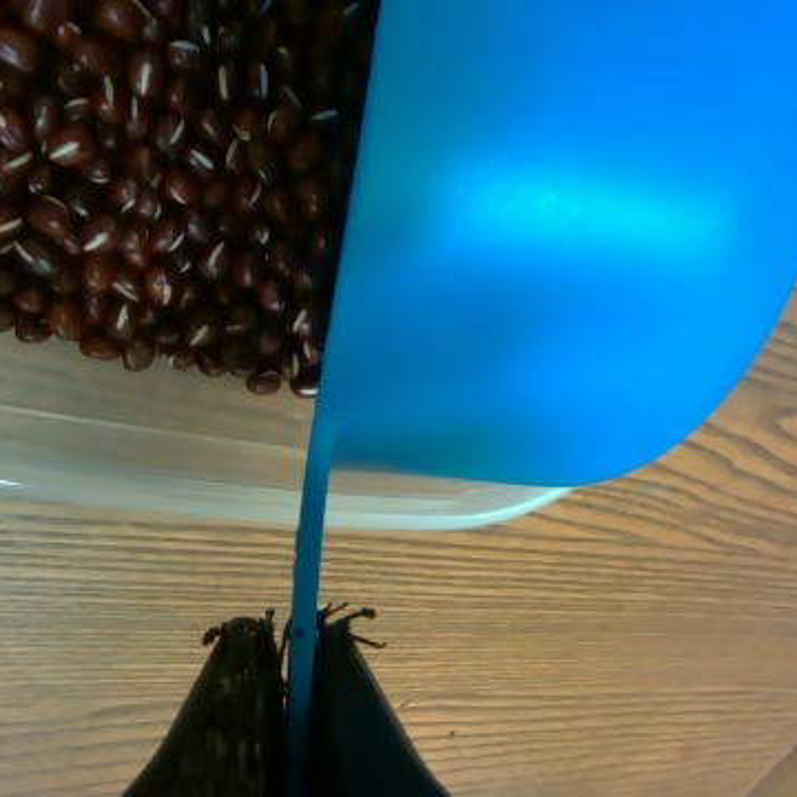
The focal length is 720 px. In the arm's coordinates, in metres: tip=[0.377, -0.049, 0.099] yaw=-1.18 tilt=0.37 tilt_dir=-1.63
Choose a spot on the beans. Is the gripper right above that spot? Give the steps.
Beans: at (67, 180)
Going straight down, the gripper lands at: (168, 313)
Offset right in the image ≈ -0.020 m
Offset up in the image ≈ 0.047 m
Image right, in the arm's axes = (cos(yaw), sin(yaw)) = (cos(-1.18), sin(-1.18)) = (0.381, -0.925)
Image up, in the arm's axes = (-sin(yaw), cos(yaw)) = (0.925, 0.381)
Move = offset right × image right + offset up × image up = -0.020 × (0.381, -0.925) + 0.047 × (0.925, 0.381) = (0.036, 0.036) m
New position = tip + move = (0.377, -0.049) + (0.036, 0.036) = (0.413, -0.013) m
Length of the move = √(0.036² + 0.036²) = 0.051 m
Lined up (within 0.02 m)? 0.051 ≥ 0.02, so no
